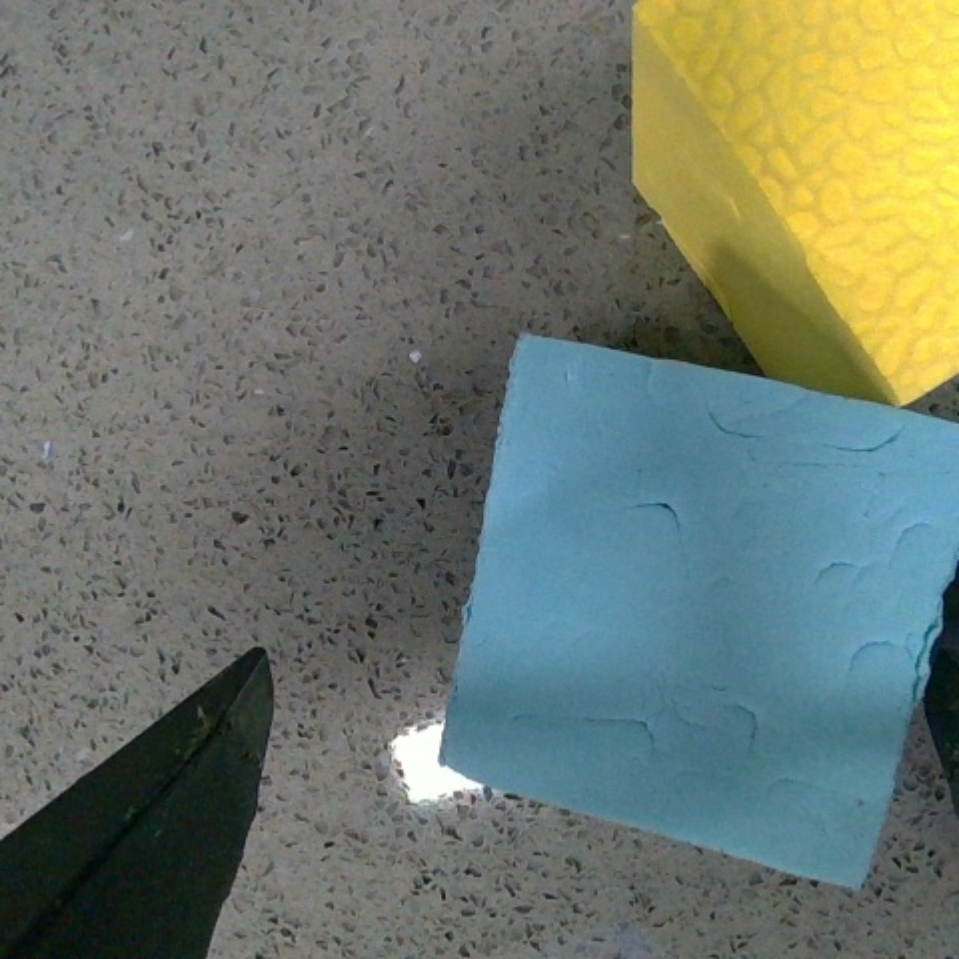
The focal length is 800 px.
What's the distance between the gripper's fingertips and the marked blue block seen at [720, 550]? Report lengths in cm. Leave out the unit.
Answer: 2.3
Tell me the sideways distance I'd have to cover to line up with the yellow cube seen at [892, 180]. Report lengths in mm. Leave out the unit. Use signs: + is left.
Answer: -33
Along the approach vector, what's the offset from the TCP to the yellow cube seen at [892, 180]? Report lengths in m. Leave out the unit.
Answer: 0.017
